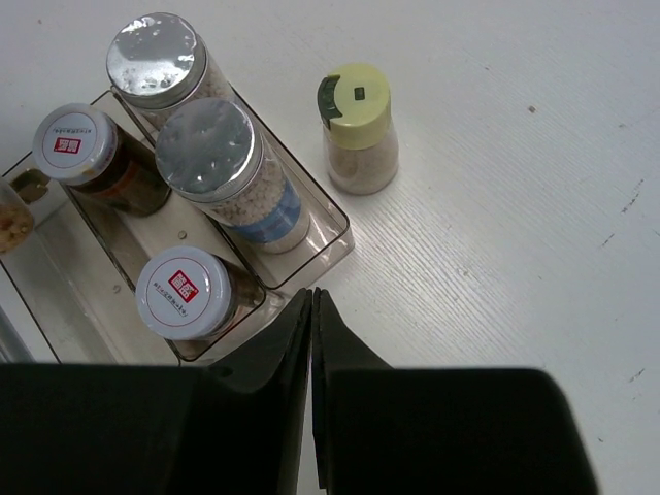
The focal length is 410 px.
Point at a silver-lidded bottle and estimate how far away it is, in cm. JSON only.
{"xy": [161, 67], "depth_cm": 22.9}
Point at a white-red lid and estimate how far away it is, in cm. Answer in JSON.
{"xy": [184, 286], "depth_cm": 25.8}
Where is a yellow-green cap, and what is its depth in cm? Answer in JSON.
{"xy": [354, 100], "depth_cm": 25.8}
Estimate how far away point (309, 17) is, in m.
0.402
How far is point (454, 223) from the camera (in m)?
0.341
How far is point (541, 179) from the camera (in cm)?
33.8
